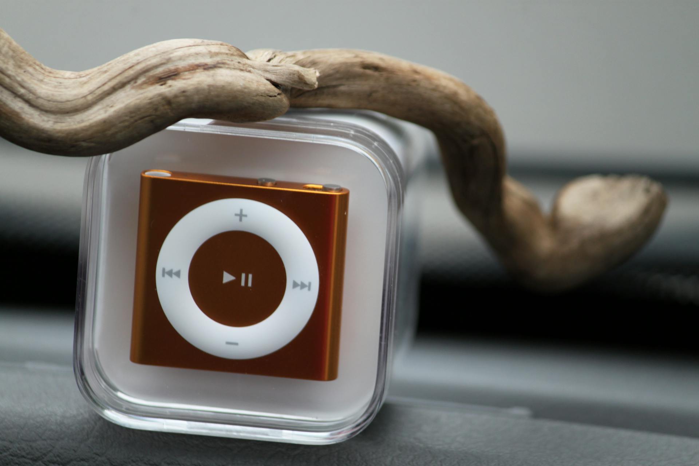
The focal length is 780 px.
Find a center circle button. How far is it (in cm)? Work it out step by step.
Pixel: (237, 278)
Edge pixels: (194, 253), (279, 303)
Apparent size = sqrt((279 - 194)^2 + (303 - 253)^2) = 99 px
Actual size ≈ 1.5 cm
Depth = focal length * actual size / apparent size = 780 * 1.5 / 99 = 11.8 cm
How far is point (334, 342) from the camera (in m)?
0.12
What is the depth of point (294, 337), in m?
0.12
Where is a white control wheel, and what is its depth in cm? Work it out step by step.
Pixel: (209, 327)
Edge pixels: (168, 233), (305, 324)
Apparent size = sqrt((305 - 168)^2 + (324 - 233)^2) = 164 px
Actual size ≈ 2.4 cm
Depth = focal length * actual size / apparent size = 780 * 2.4 / 164 = 11.4 cm
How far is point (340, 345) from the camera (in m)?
0.12
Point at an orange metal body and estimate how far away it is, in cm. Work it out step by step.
Pixel: (277, 196)
Edge pixels: (137, 248), (340, 298)
Apparent size = sqrt((340 - 137)^2 + (298 - 248)^2) = 209 px
Actual size ≈ 3.1 cm
Depth = focal length * actual size / apparent size = 780 * 3.1 / 209 = 11.6 cm
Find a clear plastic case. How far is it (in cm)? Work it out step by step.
Pixel: (362, 278)
Edge pixels: (88, 398), (429, 146)
Apparent size = sqrt((429 - 88)^2 + (398 - 146)^2) = 424 px
Actual size ≈ 6.5 cm
Depth = focal length * actual size / apparent size = 780 * 6.5 / 424 = 12.0 cm
